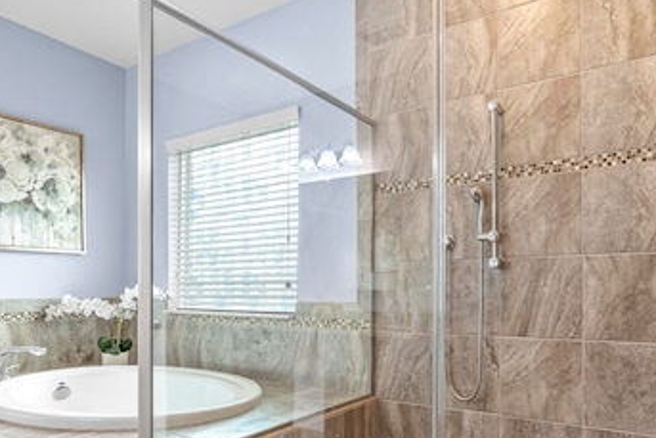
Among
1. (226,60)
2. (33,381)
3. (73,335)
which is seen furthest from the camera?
(73,335)

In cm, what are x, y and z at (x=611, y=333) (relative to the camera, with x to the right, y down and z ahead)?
(99, 40, 142)

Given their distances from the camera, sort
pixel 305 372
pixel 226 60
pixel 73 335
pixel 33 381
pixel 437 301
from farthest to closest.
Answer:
pixel 73 335, pixel 33 381, pixel 226 60, pixel 305 372, pixel 437 301

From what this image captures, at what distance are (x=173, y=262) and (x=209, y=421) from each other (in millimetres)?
459

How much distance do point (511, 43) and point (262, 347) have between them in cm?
147

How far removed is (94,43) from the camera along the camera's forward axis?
3252 millimetres

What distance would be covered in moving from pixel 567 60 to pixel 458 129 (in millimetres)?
465

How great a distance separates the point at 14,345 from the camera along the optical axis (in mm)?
2799

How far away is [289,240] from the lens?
1.26 meters

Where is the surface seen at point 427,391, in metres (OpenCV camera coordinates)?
(0.24, 0.41, 1.01)

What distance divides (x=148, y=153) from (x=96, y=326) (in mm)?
2085

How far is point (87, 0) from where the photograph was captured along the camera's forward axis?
2846 mm

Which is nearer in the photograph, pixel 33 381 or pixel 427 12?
pixel 427 12

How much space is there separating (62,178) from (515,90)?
8.73 ft

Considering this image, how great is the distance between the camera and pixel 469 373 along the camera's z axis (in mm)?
1726

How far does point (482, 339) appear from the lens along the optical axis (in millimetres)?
1719

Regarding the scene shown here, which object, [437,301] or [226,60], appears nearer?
[437,301]

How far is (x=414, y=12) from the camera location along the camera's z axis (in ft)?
3.76

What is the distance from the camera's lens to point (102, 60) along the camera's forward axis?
11.2ft

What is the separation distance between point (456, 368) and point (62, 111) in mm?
2796

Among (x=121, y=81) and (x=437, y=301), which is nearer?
(x=437, y=301)

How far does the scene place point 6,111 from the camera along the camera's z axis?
3.01 meters

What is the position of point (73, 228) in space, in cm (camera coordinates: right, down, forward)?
(-150, 10, 316)
